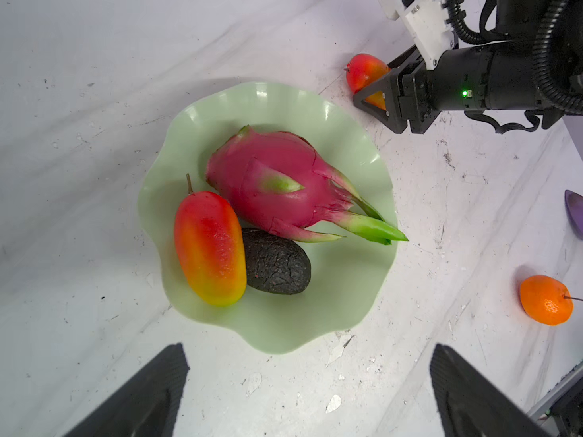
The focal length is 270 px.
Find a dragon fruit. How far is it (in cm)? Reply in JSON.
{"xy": [284, 190], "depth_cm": 20.0}
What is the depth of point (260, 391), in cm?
24.9
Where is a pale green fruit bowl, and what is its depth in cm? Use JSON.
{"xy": [276, 323], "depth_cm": 22.6}
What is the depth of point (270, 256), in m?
0.23
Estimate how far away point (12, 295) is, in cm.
20.9
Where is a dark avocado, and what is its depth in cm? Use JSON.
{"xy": [276, 258], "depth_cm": 23.1}
